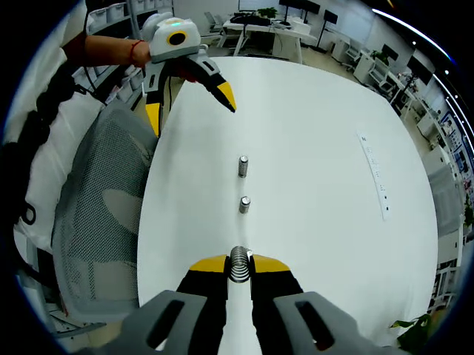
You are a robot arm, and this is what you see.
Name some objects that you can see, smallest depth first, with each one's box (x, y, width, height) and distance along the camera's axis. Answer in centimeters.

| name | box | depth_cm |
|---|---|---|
| small metal cylinder | [239, 196, 11, 18] | 22.6 |
| small metal cylinder | [238, 155, 10, 23] | 25.4 |
| white desk | [137, 57, 300, 297] | 31.7 |
| white storage bin | [117, 80, 16, 22] | 124.6 |
| white storage bin | [130, 68, 14, 22] | 132.4 |

